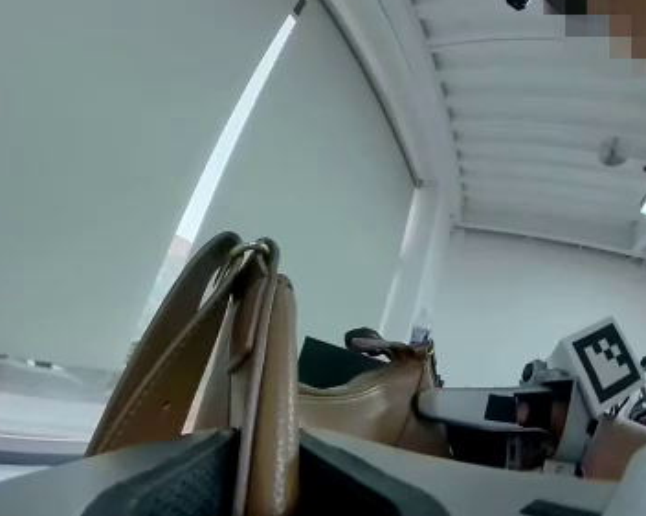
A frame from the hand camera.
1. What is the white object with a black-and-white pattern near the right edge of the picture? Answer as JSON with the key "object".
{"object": "cube with a square fiducial marker"}
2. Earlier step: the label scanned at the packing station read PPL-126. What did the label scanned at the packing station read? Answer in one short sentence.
The label read PPL-126.
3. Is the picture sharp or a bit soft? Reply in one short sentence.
The picture is a bit soft, with fine details slightly blurred.
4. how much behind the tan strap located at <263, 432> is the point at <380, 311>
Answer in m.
approximately 2.08 meters
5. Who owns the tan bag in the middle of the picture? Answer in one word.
Unknown
